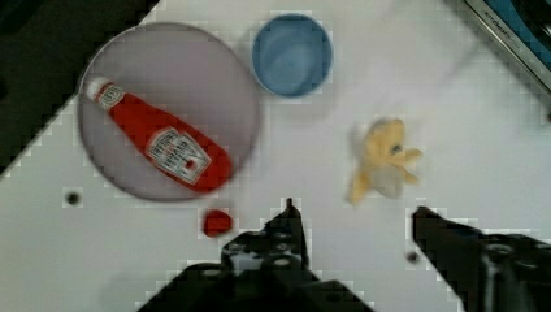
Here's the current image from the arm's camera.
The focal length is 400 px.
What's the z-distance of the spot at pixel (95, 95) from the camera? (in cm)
54.5 cm
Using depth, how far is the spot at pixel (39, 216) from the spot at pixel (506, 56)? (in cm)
70.9 cm
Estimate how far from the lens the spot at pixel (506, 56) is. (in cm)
58.8 cm
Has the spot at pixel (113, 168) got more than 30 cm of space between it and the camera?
yes
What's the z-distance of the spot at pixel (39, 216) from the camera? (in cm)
56.8 cm
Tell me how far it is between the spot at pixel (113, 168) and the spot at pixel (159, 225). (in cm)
10.3 cm
